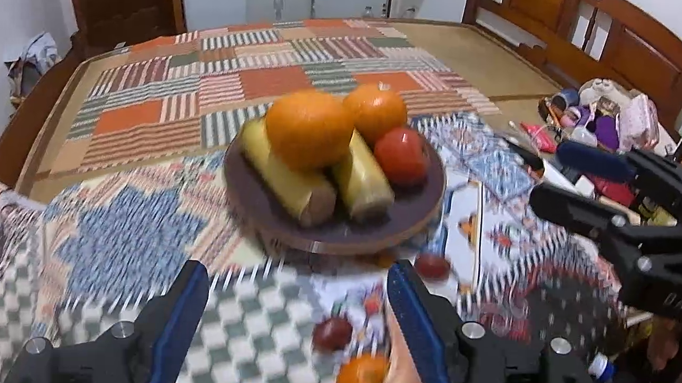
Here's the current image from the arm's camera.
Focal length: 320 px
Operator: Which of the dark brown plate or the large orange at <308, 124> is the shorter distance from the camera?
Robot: the large orange
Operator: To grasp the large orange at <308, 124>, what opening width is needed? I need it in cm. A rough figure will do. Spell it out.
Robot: six centimetres
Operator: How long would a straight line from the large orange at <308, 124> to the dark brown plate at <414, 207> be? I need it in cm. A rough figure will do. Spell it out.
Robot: eleven centimetres
